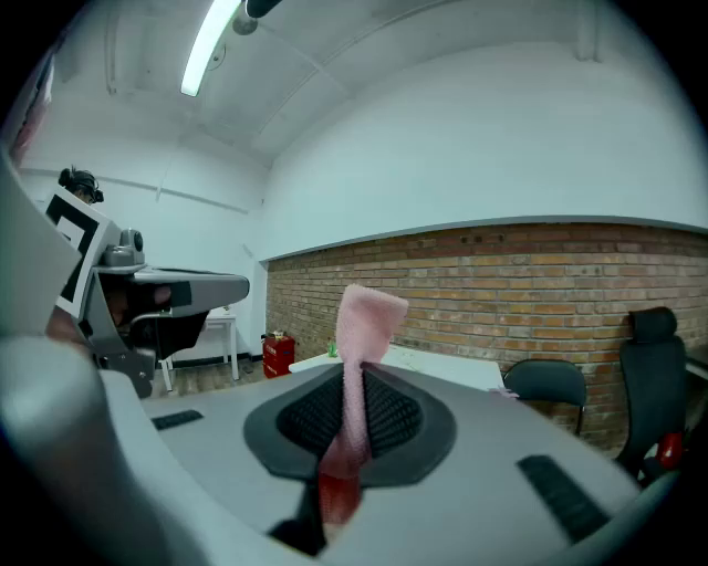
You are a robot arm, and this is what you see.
<question>what is the distance from camera to the point at [206, 208] minus the distance to the point at [319, 217]
(in meters)</question>
<answer>~0.32 m.</answer>
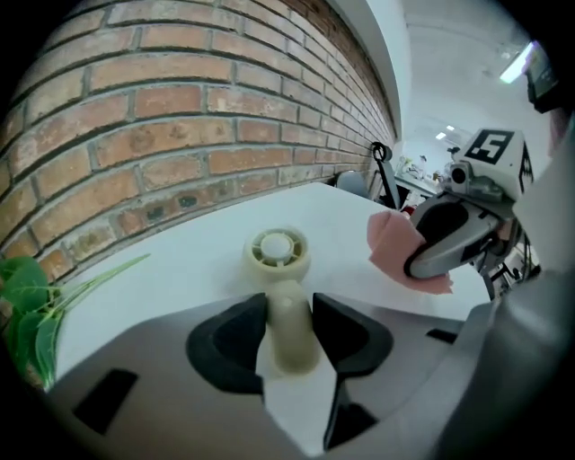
<question>what is the distance from camera to the point at [389, 163] minus the distance to the point at [189, 292]
(in meters)</question>
<answer>~0.84 m.</answer>
